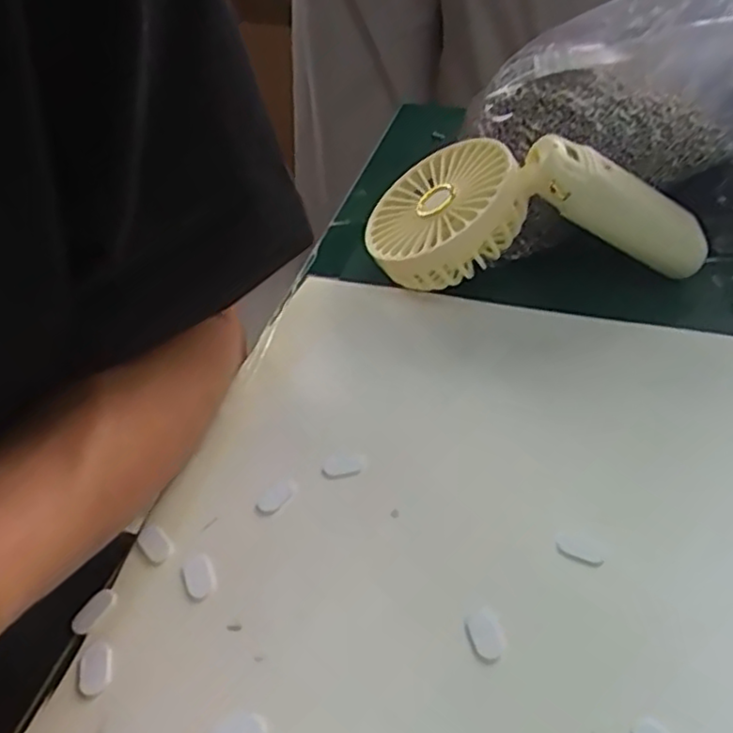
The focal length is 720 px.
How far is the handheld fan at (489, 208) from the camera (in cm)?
39.8
